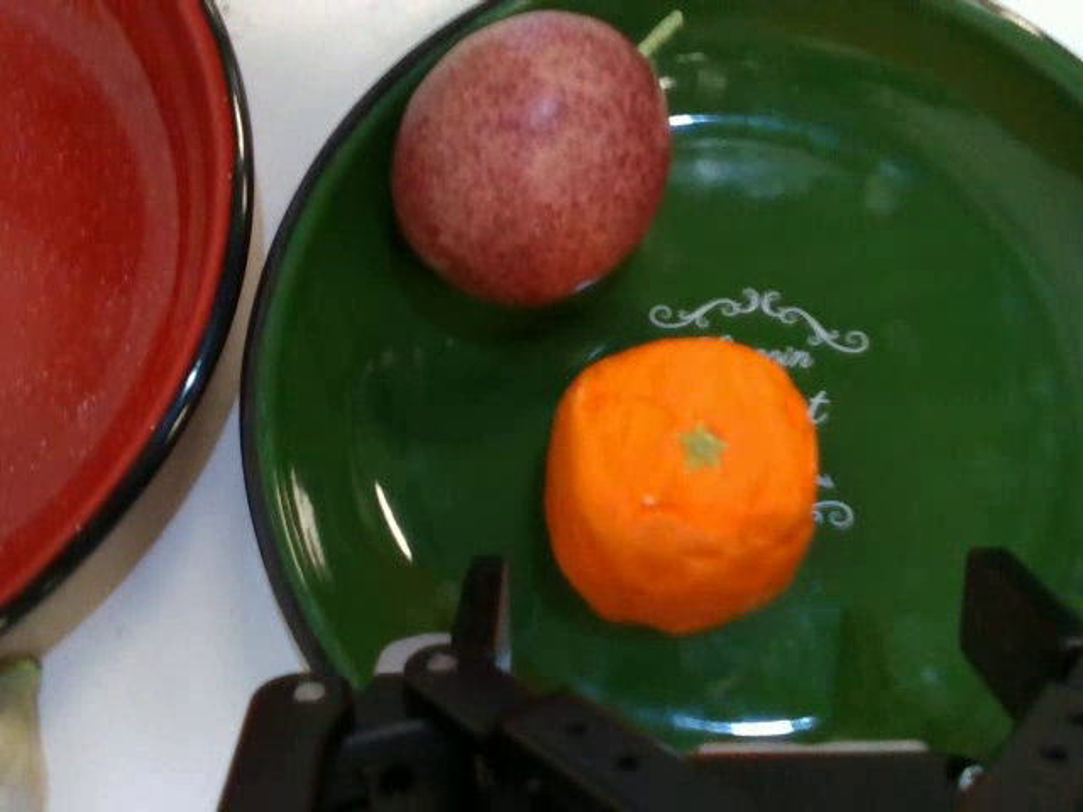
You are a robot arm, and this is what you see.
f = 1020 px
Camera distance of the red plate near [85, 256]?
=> 10.7 inches.
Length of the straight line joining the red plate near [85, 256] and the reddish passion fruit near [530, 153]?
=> 5.2 inches.
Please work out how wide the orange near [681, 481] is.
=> 2.2 inches.
